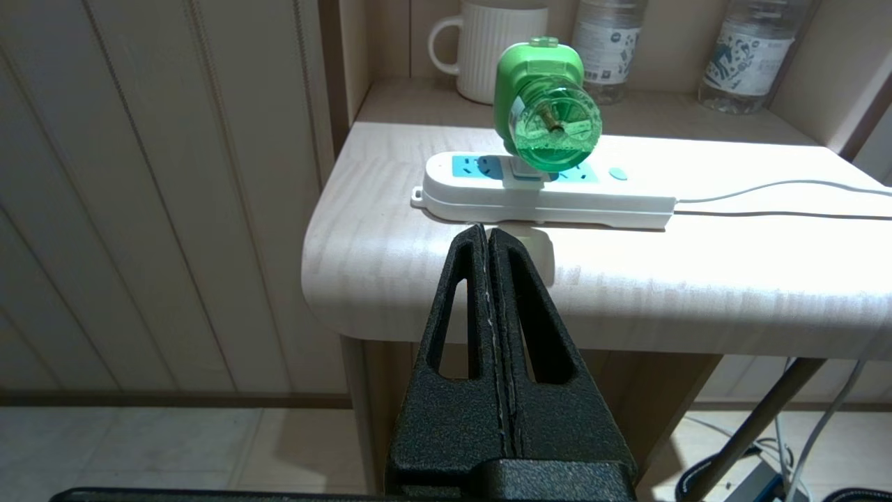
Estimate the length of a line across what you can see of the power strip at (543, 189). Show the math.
True span ≈ 16.0 cm
Edge pixels: (421, 185), (669, 195)
Span in pixels = √((669 - 421)² + (195 - 185)²) = 248 px
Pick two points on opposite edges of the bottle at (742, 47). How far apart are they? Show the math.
True span ≈ 6.6 cm
Edge pixels: (718, 39), (781, 62)
Span in pixels = √((781 - 718)² + (62 - 39)²) = 67 px
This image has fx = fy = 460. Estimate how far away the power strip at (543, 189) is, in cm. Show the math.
Distance from the camera = focal length × true span / span in pixels = 460 × 16.0 / 248 = 29.7 cm
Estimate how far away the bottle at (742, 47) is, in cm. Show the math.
Distance from the camera = focal length × true span / span in pixels = 460 × 6.6 / 67 = 45.3 cm
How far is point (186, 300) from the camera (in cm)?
79.6
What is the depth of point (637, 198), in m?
0.29
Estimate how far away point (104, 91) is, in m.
0.58
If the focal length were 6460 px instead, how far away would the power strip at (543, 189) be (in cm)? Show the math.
Distance from the camera = focal length × true span / span in pixels = 6460 × 16.0 / 248 = 416.8 cm
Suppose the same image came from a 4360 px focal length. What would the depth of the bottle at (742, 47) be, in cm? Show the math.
Distance from the camera = focal length × true span / span in pixels = 4360 × 6.6 / 67 = 429.5 cm
